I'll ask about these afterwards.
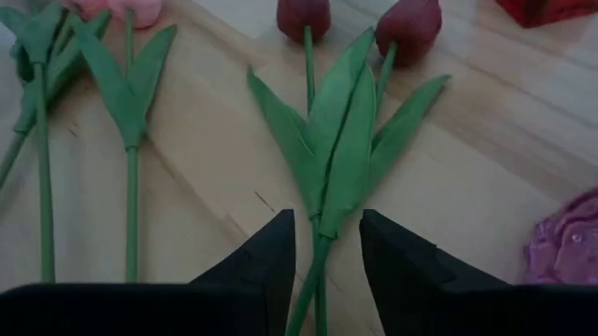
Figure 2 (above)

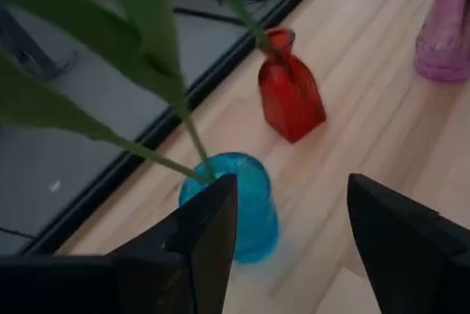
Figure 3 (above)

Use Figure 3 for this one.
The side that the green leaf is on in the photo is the left.
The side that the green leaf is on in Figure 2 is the right.
